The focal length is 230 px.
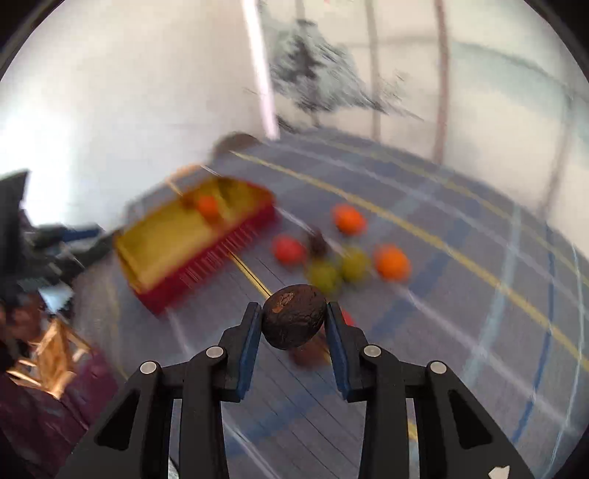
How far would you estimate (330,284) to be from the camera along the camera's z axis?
0.223 metres

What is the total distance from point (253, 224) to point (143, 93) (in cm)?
166.2

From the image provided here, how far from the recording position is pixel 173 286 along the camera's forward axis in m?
0.238

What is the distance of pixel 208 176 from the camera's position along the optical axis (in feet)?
1.788

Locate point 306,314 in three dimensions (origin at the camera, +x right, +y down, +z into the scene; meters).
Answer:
(0.006, 0.031, 0.107)

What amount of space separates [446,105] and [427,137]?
19.3cm

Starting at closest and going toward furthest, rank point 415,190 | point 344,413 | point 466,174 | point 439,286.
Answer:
1. point 344,413
2. point 439,286
3. point 415,190
4. point 466,174

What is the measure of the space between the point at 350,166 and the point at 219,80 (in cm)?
158.7

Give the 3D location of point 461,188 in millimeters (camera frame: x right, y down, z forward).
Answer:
(372, -138, 387)

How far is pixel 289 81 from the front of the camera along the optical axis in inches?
52.40

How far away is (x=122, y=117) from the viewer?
1059 mm

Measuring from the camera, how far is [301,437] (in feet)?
0.458

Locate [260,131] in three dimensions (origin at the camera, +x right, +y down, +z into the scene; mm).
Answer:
(-287, -1053, 1803)

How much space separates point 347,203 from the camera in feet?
1.221

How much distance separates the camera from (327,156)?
0.544 m

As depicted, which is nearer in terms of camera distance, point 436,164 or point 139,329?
point 139,329

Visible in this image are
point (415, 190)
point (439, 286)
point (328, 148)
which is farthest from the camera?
point (328, 148)

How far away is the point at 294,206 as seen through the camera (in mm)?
383

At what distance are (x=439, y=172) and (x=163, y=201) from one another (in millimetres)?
675

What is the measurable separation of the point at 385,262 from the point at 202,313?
216 mm

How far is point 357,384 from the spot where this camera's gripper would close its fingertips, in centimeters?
7.0

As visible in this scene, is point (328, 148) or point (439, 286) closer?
point (439, 286)

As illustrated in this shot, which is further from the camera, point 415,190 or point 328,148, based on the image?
point 328,148

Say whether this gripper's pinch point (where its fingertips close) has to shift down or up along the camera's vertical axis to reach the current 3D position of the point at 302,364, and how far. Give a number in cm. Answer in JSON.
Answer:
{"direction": "down", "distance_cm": 6.8}

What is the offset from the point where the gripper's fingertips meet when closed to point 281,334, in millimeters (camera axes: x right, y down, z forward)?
(-7, 4, -23)

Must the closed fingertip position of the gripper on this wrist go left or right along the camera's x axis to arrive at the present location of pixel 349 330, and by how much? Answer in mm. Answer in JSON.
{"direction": "right", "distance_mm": 24}

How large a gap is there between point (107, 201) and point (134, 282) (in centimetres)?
166.9
